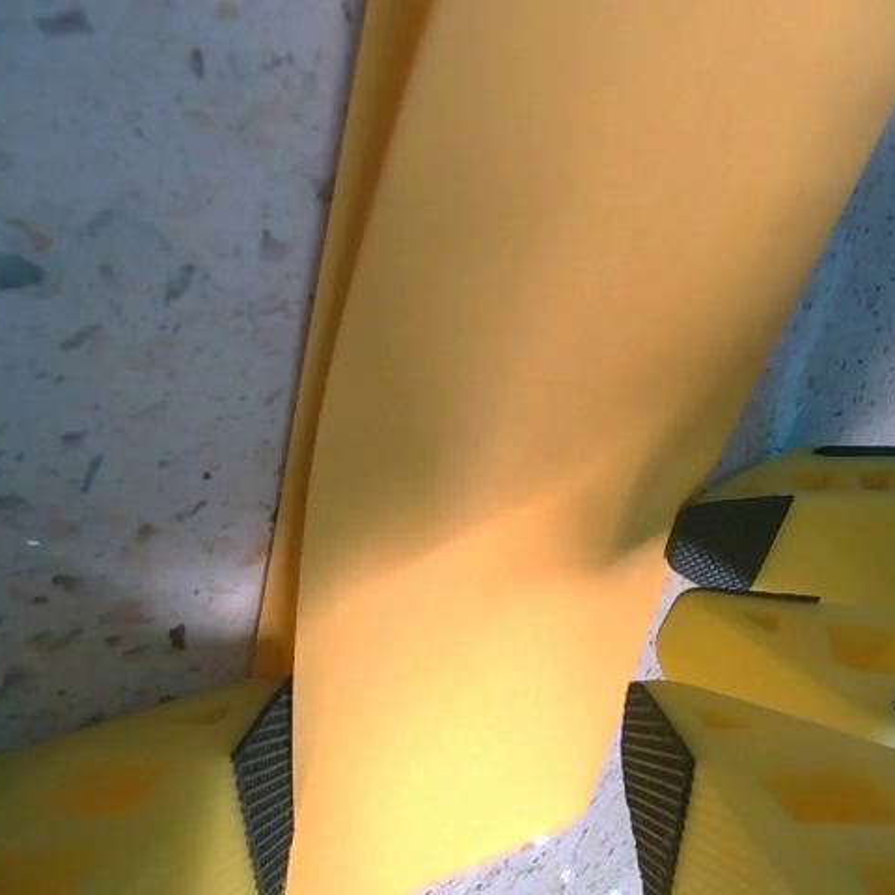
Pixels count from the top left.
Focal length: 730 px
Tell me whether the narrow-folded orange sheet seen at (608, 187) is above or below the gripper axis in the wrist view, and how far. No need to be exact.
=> Jog 6cm up.
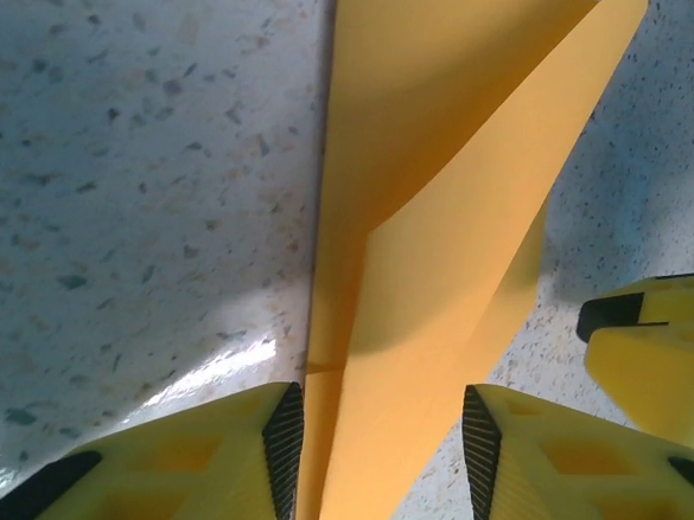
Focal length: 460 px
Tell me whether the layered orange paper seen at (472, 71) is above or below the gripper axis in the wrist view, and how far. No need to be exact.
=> Jog 6cm up.
